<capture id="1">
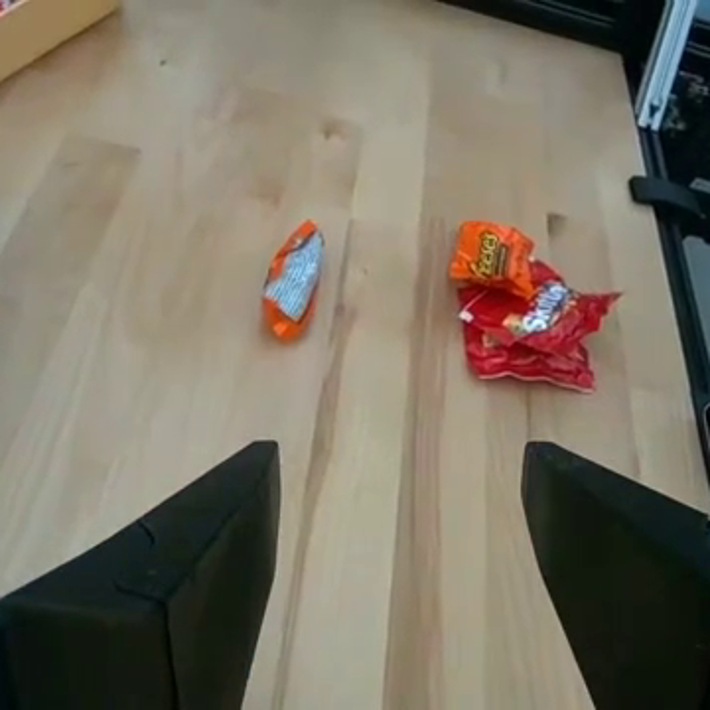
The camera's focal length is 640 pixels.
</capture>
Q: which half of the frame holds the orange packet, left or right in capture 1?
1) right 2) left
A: 1
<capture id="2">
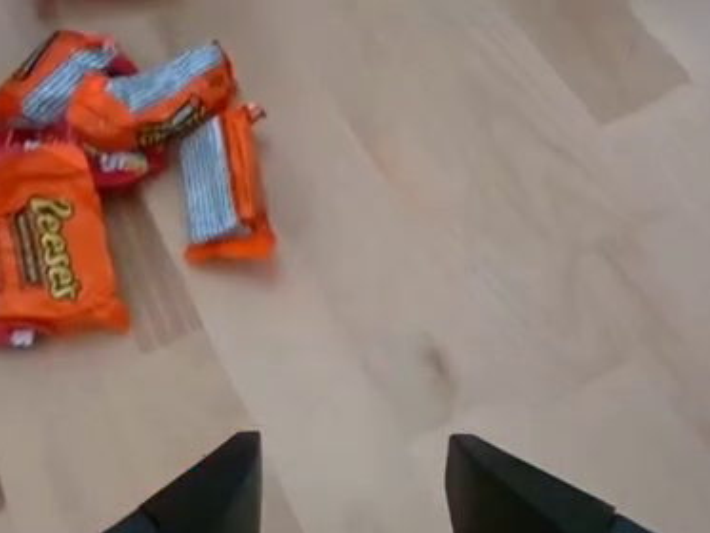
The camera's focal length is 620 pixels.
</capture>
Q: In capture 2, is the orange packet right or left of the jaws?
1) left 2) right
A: 1
